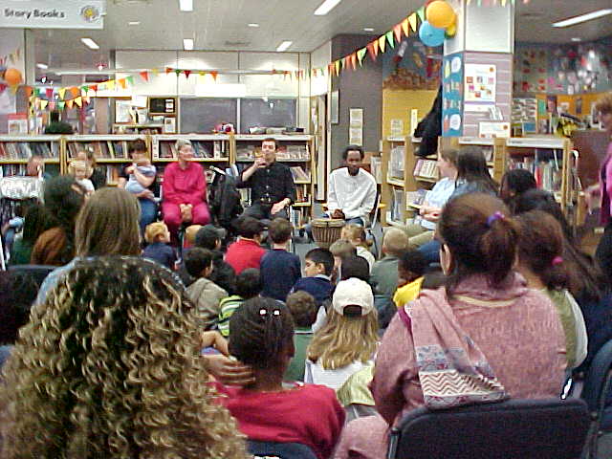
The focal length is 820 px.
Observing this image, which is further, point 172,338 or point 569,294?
point 569,294

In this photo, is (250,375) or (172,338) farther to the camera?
(250,375)

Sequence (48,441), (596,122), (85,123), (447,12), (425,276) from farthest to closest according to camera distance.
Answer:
(85,123) → (596,122) → (447,12) → (425,276) → (48,441)

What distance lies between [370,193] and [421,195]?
0.86m

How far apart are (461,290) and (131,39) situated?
48.8ft

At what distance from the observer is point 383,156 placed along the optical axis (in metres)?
10.4

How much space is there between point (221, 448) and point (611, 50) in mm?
15142

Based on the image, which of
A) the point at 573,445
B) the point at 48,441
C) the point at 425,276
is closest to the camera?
the point at 48,441

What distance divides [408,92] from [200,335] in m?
14.2

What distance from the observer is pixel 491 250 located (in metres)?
2.17

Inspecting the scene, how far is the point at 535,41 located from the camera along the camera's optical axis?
1566 centimetres

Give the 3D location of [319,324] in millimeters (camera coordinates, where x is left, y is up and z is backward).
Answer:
(-63, -432, -3721)

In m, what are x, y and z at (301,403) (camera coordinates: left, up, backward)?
(0.01, -0.43, -2.05)

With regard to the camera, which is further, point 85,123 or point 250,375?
point 85,123

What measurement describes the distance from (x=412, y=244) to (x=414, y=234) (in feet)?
1.87

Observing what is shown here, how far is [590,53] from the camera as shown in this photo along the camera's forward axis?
15.5 meters

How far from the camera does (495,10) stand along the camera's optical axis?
8391mm

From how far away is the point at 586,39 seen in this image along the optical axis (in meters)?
15.3

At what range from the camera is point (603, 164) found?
4.56 meters

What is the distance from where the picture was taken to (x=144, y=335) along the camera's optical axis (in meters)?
1.14

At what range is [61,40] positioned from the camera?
16.2 meters

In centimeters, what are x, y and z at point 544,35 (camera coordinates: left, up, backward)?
(-433, 351, -1487)

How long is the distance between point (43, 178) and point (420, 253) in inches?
199
